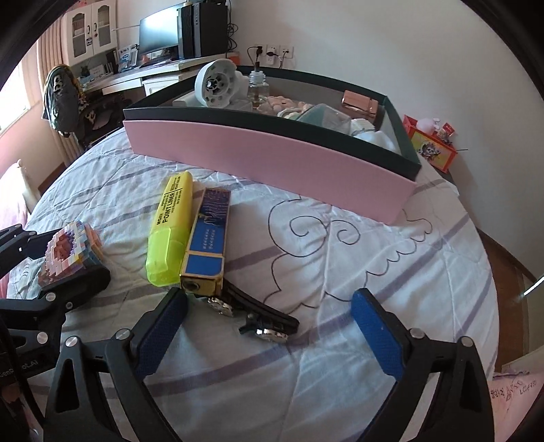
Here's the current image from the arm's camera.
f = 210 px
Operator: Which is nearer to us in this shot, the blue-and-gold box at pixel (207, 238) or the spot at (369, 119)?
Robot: blue-and-gold box at pixel (207, 238)
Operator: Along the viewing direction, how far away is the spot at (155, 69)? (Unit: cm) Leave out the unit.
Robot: 70
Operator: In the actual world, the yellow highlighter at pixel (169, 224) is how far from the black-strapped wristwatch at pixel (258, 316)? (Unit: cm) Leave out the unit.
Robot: 7
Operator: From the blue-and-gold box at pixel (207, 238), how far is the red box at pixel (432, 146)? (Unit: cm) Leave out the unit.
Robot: 119
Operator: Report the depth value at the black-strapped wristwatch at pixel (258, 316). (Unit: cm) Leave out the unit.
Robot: 10
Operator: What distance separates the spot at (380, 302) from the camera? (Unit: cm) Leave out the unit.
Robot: 11
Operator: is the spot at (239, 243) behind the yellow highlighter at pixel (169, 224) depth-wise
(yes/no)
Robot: yes
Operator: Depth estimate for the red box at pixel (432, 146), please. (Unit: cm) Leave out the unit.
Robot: 77
